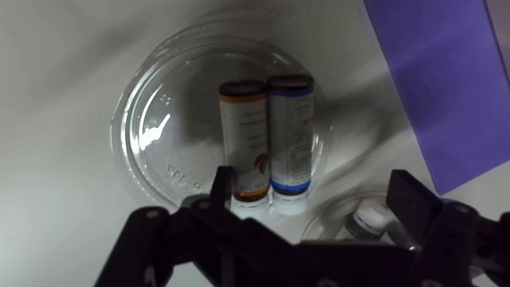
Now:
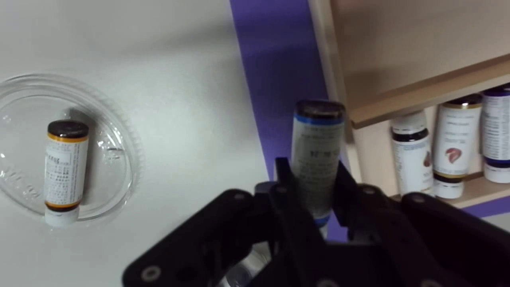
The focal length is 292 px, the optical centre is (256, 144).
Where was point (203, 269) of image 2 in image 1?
on the gripper
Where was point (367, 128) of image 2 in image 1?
out of view
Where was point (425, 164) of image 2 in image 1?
out of view
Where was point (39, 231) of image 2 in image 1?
hidden
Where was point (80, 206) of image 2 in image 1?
hidden
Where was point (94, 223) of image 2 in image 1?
hidden
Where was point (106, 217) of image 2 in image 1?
hidden
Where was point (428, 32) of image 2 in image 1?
out of view
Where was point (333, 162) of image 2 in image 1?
moved
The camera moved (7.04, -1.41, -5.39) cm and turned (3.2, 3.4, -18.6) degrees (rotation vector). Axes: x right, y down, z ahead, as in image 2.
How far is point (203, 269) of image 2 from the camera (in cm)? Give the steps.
Same point in image 1: it moves with the camera, so can't triangulate
Estimated depth ≈ 8.4 cm
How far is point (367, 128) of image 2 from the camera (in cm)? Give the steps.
Same point in image 1: out of view, so can't triangulate
Estimated depth ≈ 22.1 cm
